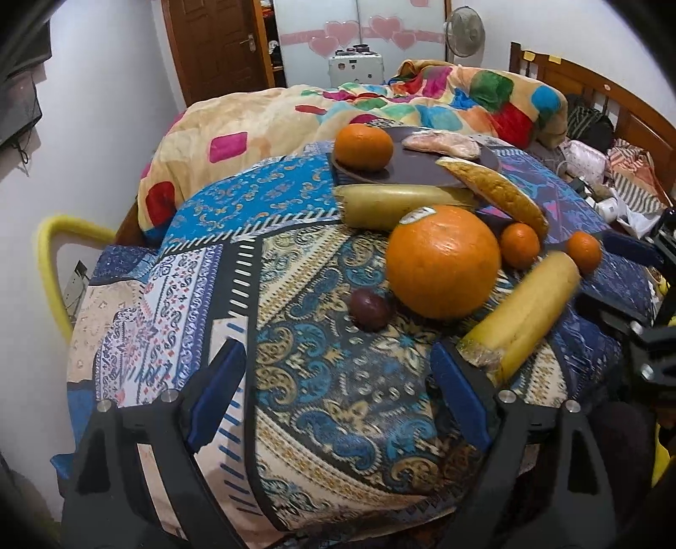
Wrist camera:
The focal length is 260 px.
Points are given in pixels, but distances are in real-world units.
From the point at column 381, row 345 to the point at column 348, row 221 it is ten centimetres.
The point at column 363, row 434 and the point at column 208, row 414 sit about seven centimetres from each other.
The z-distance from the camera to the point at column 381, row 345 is fourteen centimetres.
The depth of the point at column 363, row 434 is ten centimetres.
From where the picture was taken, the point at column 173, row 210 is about fifty-two centimetres away.
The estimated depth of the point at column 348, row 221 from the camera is twenty centimetres.
